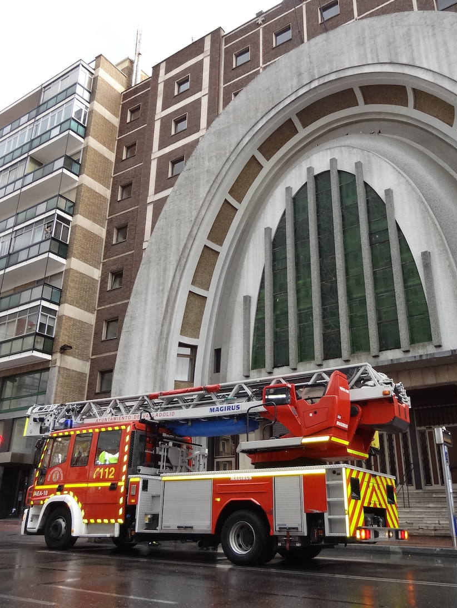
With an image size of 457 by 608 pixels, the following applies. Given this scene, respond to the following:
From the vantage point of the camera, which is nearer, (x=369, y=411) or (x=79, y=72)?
(x=369, y=411)

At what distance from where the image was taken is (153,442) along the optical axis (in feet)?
44.1

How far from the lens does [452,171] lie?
22.8m

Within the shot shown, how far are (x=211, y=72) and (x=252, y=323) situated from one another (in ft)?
56.7

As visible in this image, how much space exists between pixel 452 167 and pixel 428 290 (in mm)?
6418

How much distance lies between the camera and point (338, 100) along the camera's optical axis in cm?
2695

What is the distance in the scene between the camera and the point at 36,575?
29.5 ft

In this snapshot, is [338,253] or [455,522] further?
[338,253]

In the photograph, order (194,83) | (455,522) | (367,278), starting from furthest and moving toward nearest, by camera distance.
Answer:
(194,83)
(367,278)
(455,522)

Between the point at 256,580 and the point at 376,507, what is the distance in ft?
10.8

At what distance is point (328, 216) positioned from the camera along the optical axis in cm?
2468

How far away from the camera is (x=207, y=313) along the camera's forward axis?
90.4ft

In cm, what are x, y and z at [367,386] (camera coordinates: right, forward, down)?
(294, 1122, 176)

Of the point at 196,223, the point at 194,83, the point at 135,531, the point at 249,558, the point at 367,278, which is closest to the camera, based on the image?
the point at 249,558

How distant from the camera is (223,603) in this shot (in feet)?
21.3

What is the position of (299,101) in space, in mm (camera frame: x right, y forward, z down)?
(3628, 26926, -10347)

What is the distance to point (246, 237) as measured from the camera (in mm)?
28655

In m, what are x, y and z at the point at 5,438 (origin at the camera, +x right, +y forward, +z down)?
(-12.94, 31.30, 7.80)

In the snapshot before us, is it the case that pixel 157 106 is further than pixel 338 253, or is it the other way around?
pixel 157 106

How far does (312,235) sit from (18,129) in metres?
28.0

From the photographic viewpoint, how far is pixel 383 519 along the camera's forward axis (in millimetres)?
10689

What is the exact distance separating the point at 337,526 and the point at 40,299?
85.3 ft

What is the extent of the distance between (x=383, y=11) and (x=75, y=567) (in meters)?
27.7
